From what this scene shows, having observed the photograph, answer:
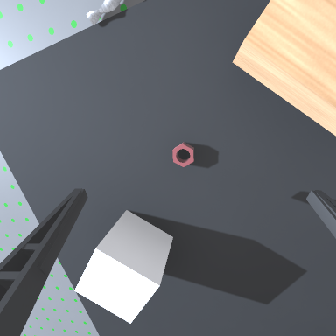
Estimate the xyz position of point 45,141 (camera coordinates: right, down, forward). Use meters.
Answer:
(-0.090, -0.019, 0.139)

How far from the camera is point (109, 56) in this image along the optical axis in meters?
0.111

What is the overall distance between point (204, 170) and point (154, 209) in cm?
4.8

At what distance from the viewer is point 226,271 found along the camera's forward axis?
14.2 centimetres

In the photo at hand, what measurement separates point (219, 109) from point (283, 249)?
0.106 m

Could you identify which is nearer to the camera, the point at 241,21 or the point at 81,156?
the point at 241,21

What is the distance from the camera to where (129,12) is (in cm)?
10.2

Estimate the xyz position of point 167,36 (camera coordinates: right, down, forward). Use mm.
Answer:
(0, -72, 102)

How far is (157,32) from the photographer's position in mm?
102

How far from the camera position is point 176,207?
5.26 inches

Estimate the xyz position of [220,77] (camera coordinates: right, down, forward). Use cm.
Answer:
(3.0, -5.0, 10.2)

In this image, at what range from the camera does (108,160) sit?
0.133m

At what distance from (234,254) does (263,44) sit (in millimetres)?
131

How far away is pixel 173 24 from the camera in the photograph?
0.099m

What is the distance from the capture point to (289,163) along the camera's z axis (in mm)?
108

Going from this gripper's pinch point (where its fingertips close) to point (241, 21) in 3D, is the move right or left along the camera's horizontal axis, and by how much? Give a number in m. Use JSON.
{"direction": "right", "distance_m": 0.024}

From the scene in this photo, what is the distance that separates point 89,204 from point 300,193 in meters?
0.150

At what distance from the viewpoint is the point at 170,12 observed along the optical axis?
98 mm

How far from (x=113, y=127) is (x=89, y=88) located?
28 millimetres

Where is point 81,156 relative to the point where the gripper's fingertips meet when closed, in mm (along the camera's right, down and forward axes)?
(-76, -20, 54)

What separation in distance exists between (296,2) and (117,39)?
88 millimetres
